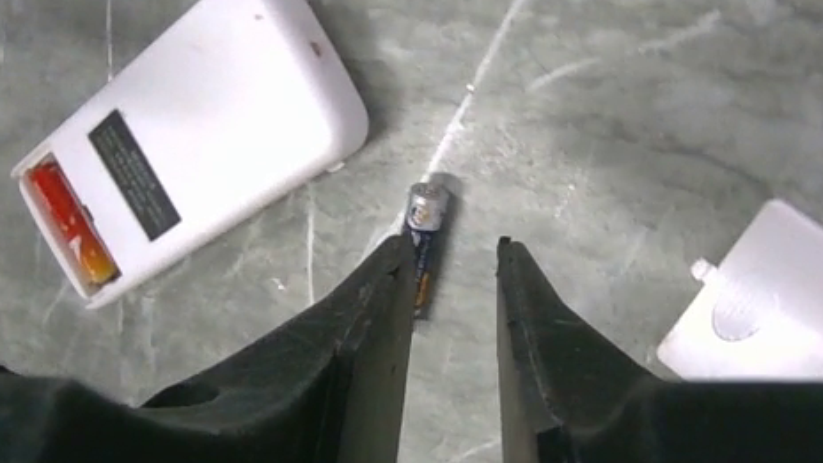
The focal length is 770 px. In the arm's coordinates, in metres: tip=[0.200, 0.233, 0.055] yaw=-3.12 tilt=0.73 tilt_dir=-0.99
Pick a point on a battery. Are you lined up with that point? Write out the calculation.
Battery: pixel (428, 197)
Spot straight below the gripper: (540, 189)
Error right in the image ≈ -0.030 m
Error up in the image ≈ -0.005 m
Image right, in the arm's axes = (cos(yaw), sin(yaw)) = (cos(-3.12), sin(-3.12)) = (-1.000, -0.022)
Image up, in the arm's axes = (-sin(yaw), cos(yaw)) = (0.022, -1.000)
Move = error right * image right + error up * image up = -0.030 * (-1.000, -0.022) + (-0.005) * (0.022, -1.000) = (0.030, 0.006) m
Target = tip + move = (0.200, 0.233) + (0.030, 0.006) = (0.230, 0.239) m
Distance to move = sqrt(0.030^2 + 0.006^2) = 0.031 m
Lined up (within 0.02 m)? 0.031 >= 0.02, so no
